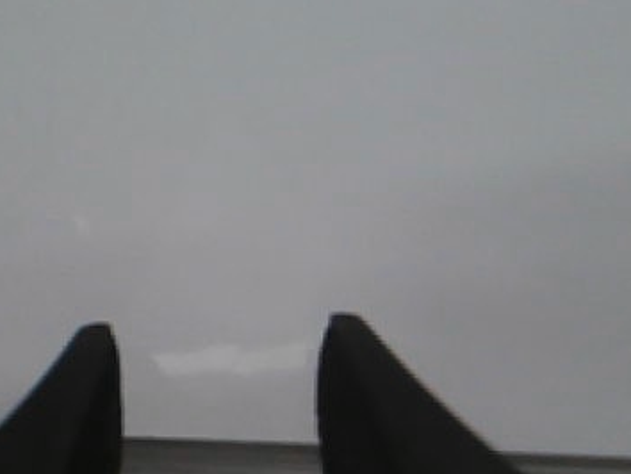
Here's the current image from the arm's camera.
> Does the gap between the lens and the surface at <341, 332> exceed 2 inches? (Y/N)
Y
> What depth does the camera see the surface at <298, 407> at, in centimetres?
That's 29 centimetres.
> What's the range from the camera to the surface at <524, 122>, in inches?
The surface at <524, 122> sits about 10 inches away.
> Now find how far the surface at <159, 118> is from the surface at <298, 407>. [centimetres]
Close to 12 centimetres.
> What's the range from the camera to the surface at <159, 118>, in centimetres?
About 32 centimetres from the camera.
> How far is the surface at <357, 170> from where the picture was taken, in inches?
It's roughly 11 inches from the lens.
